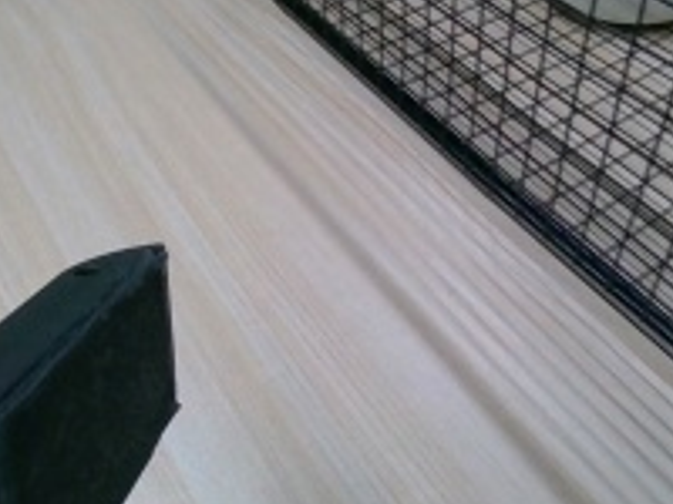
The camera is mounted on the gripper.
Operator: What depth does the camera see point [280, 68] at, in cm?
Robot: The camera is 30.1 centimetres from point [280, 68].
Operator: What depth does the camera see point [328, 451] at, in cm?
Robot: The camera is 19.3 centimetres from point [328, 451].
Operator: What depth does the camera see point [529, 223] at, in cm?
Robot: The camera is 23.1 centimetres from point [529, 223].
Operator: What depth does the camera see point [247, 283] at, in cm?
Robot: The camera is 23.2 centimetres from point [247, 283].
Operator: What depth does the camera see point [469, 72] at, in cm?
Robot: The camera is 28.6 centimetres from point [469, 72].
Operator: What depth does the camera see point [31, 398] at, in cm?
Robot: The camera is 6.6 centimetres from point [31, 398].
